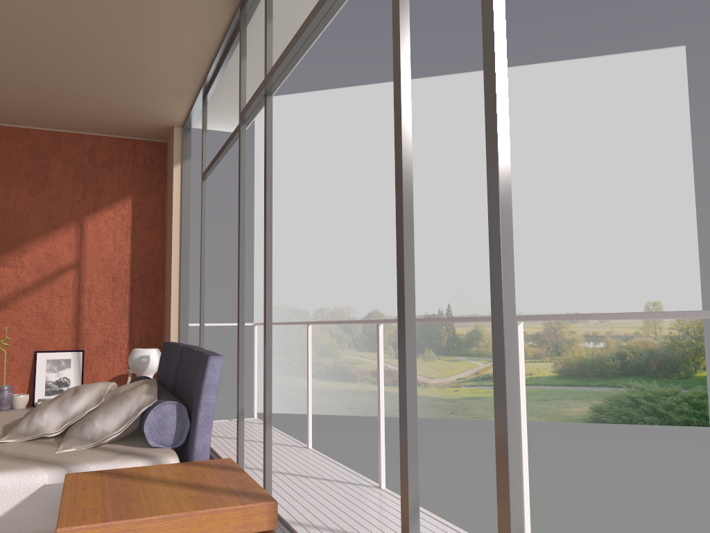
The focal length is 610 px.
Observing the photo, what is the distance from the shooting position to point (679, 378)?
65.8 ft

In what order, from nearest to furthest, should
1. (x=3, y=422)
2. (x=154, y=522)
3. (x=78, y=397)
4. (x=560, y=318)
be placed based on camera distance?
(x=154, y=522) → (x=560, y=318) → (x=78, y=397) → (x=3, y=422)

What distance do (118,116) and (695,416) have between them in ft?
66.0

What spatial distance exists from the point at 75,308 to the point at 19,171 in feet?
5.02

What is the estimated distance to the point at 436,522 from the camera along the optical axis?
3050 mm

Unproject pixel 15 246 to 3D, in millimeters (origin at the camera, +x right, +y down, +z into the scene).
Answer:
(-3477, -210, 6300)

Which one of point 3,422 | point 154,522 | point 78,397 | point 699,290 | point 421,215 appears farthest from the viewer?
point 421,215

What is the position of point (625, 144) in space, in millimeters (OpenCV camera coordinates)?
(9291, -4210, 21153)

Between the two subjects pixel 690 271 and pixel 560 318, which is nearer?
pixel 560 318

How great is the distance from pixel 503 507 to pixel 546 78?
22870 mm

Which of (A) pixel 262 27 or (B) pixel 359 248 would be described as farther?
(B) pixel 359 248

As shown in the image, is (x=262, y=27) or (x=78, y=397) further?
(x=262, y=27)

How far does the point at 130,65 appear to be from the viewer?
16.3 ft

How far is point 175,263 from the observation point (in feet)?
20.8

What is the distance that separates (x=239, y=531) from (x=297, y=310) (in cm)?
2244

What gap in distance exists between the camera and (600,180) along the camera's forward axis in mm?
21272

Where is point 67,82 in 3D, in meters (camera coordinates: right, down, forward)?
(-2.48, -1.58, 5.31)

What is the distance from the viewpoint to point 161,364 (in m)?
3.81

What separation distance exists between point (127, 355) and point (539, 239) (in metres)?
17.6

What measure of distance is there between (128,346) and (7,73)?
9.64ft

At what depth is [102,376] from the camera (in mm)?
6512

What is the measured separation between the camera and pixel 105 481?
197 cm

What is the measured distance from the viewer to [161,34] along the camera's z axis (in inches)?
175
